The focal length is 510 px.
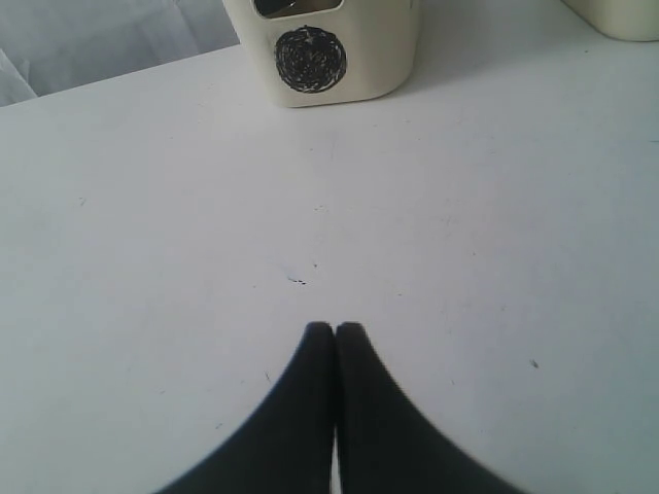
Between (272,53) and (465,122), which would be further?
(272,53)

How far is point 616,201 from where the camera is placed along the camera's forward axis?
31.6 centimetres

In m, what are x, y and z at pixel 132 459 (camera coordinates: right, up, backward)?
(-0.099, -0.120, -0.260)

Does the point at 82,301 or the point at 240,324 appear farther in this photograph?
the point at 82,301

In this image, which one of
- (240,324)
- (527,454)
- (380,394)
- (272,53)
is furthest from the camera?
(272,53)

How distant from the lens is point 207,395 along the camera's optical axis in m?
0.278

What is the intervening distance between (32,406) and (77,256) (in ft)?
0.442

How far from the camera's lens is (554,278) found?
282 millimetres

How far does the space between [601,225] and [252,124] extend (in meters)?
0.330

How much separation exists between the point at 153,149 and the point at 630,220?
16.59 inches

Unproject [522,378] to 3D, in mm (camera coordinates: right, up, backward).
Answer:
(93, -73, -243)

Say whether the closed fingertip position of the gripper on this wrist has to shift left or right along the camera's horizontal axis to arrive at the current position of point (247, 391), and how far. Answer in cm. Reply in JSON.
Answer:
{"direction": "left", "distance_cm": 4.5}

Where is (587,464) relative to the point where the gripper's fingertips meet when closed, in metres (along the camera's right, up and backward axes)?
(0.105, -0.067, -0.090)

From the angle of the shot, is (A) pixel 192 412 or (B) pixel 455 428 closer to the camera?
(B) pixel 455 428

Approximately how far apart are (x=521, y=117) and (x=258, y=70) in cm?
24.2

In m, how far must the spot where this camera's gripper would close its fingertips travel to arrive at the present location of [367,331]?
0.167

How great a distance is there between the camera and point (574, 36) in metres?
0.482

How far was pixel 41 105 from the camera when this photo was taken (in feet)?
2.262

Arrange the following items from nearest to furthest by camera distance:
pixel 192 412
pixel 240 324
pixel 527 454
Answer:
1. pixel 527 454
2. pixel 192 412
3. pixel 240 324

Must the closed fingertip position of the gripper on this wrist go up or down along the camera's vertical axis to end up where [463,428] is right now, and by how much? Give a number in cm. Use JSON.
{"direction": "down", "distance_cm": 6.1}

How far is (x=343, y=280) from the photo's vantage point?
1.041ft

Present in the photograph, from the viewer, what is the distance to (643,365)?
23.5 cm

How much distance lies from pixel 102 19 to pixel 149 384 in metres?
0.610

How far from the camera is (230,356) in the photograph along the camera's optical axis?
29.4 centimetres

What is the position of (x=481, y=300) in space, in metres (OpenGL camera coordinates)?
(0.085, -0.042, -0.282)

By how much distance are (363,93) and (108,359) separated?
0.313 m

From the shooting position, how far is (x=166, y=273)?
0.365 m
